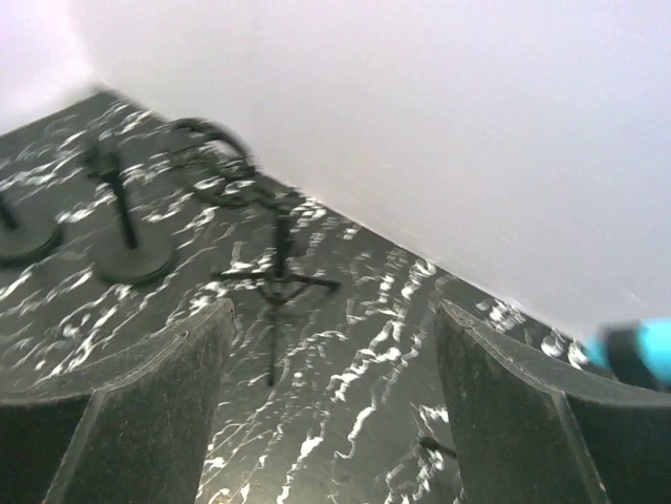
- I'd like the distance from the camera to the spot at column 569, row 330.
- Around 62.0 centimeters
- what is distance of the spot at column 323, row 144 to the camera
- Around 65.0 centimeters
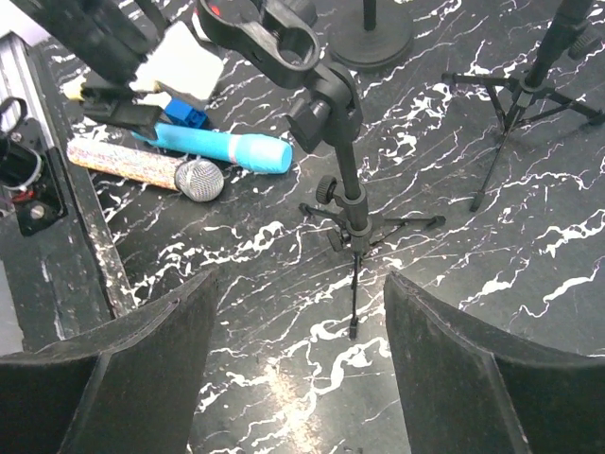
- I'd like the distance from the camera to the spot at column 431, row 92.
- Around 46.0 centimeters
- what is distance of the spot at column 525, row 231 to the camera
- Around 38.7 centimeters
